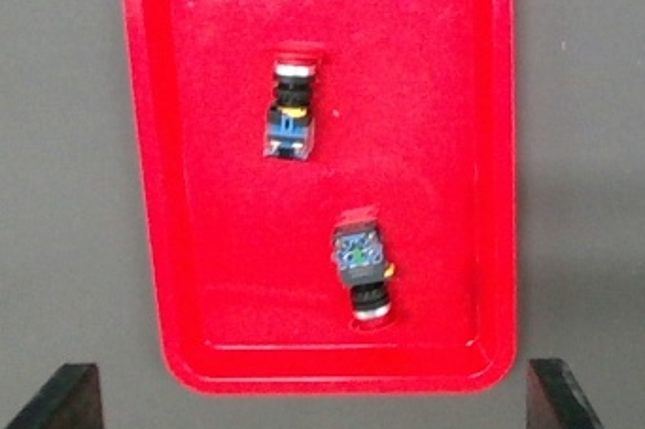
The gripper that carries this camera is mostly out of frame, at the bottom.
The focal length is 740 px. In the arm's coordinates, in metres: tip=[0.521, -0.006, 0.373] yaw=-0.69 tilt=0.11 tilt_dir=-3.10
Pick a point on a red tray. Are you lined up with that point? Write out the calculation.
Red tray: pixel (401, 16)
Going straight down, the gripper lands at: (391, 133)
Error right in the image ~ 0.008 m
Error up in the image ~ 0.086 m
Image right, in the arm's axes = (cos(yaw), sin(yaw)) = (cos(-0.69), sin(-0.69)) = (0.771, -0.637)
Image up, in the arm's axes = (-sin(yaw), cos(yaw)) = (0.637, 0.771)
Move = error right * image right + error up * image up = 0.008 * (0.771, -0.637) + 0.086 * (0.637, 0.771) = (0.061, 0.061) m
Goal = tip + move = (0.521, -0.006) + (0.061, 0.061) = (0.582, 0.055) m
Length of the move = sqrt(0.061**2 + 0.061**2) = 0.086 m
Lined up (within 0.02 m)? 0.086 >= 0.02, so no
